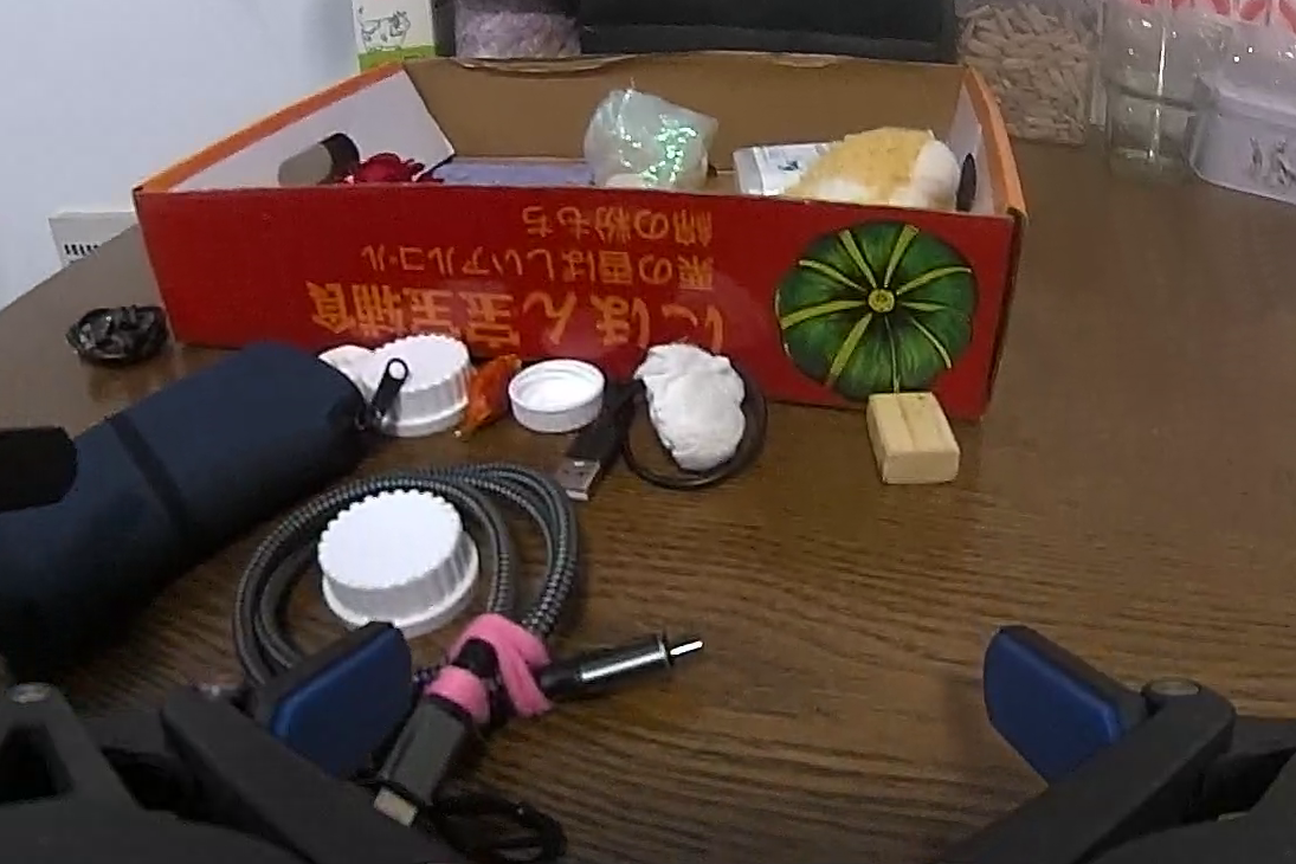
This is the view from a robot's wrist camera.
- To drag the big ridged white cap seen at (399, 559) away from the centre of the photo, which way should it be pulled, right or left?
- left
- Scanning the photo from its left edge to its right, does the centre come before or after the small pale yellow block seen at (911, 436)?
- before
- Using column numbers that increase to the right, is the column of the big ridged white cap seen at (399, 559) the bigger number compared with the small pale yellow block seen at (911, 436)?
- no
